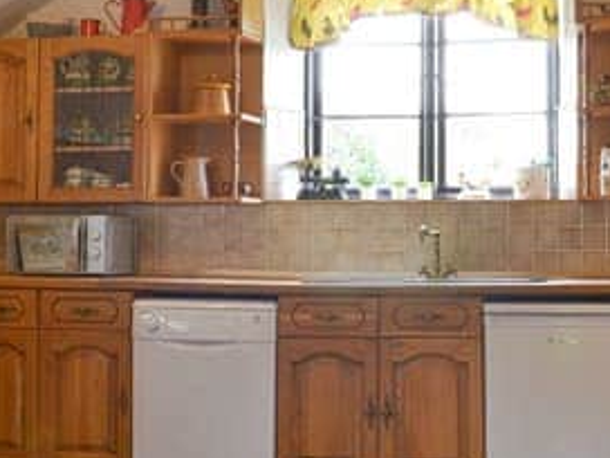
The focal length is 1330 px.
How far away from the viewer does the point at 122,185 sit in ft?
19.2

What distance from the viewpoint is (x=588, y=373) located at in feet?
16.1

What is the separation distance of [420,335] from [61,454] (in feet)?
5.11

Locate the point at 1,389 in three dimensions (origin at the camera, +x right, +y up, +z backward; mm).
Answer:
(-1247, -656, -5572)

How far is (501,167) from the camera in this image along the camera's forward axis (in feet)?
19.4

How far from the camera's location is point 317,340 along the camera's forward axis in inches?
204

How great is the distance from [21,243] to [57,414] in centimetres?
74

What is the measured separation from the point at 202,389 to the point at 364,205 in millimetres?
1138

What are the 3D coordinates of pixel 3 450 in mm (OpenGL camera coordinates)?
(-1232, -901, -5556)

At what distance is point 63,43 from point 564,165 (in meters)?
2.24

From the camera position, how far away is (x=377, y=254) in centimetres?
580

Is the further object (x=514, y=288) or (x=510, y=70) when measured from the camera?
(x=510, y=70)

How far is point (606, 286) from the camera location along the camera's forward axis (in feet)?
16.2

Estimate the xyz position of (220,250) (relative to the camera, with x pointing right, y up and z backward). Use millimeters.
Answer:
(-373, -93, -5973)

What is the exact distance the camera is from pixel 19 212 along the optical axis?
6212 mm

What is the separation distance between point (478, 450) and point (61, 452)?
1699mm

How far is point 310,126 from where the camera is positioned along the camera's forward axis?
6.18m

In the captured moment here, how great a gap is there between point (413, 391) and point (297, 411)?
46cm

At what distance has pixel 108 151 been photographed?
232 inches

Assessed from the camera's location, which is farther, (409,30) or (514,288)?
(409,30)
